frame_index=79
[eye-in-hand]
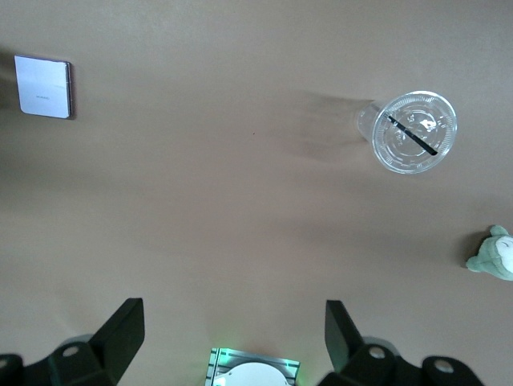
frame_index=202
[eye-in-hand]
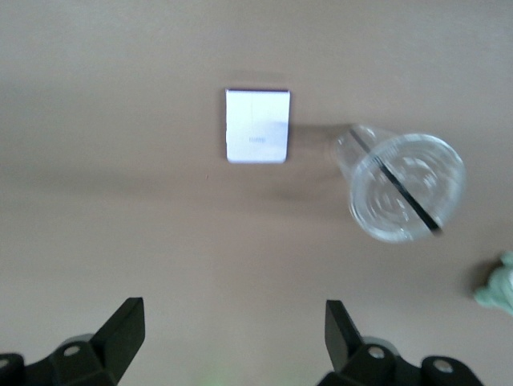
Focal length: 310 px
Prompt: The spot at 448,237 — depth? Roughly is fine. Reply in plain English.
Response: Roughly 0.46 m.

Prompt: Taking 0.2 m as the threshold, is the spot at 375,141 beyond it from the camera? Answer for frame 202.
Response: yes

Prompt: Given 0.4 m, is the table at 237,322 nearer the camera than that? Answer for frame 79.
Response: no

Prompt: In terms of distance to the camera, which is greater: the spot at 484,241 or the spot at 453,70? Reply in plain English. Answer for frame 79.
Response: Looks like the spot at 484,241.

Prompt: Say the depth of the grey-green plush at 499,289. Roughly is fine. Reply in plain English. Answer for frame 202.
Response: 0.46 m or so.

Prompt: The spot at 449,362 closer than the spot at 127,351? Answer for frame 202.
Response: yes

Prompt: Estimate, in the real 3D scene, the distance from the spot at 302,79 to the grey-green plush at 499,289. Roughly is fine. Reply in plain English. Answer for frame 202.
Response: Somewhere around 0.42 m.

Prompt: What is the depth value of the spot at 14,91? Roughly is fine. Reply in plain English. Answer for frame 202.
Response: 0.36 m from the camera.

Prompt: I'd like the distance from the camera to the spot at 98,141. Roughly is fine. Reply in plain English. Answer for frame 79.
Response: 0.52 m, roughly.

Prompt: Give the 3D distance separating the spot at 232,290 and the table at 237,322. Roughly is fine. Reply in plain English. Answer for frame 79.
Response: About 0.08 m, straight-line.

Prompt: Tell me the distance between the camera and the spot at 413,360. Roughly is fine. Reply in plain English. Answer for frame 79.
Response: Looks like 0.67 m.

